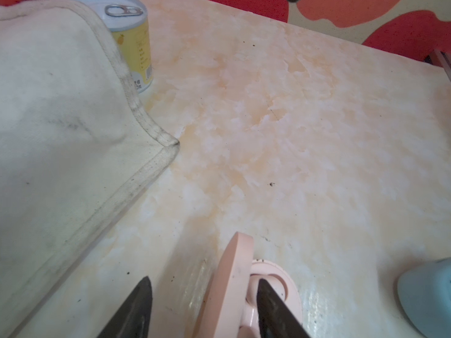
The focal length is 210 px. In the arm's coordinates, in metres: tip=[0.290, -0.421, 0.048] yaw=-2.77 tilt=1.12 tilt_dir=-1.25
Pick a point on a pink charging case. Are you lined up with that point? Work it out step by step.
Pink charging case: pixel (231, 296)
Where the gripper would land if lowered vertically: (198, 298)
Gap right in the picture ≈ 0.010 m
Gap up in the picture ≈ -0.005 m
Picture right, in the arm's axes = (cos(yaw), sin(yaw)) = (cos(-2.77), sin(-2.77)) = (-0.932, -0.363)
Picture up, in the arm's axes = (-sin(yaw), cos(yaw)) = (0.363, -0.932)
Move = gap right · picture right + gap up · picture up = 0.010 · (-0.932, -0.363) + (-0.005) · (0.363, -0.932) = (-0.011, 0.001) m
Target = tip + move = (0.290, -0.421) + (-0.011, 0.001) = (0.279, -0.420) m
Distance to move = √((-0.011)² + 0.001²) = 0.011 m
Lined up (within 0.02 m)? 0.011 < 0.02, so yes
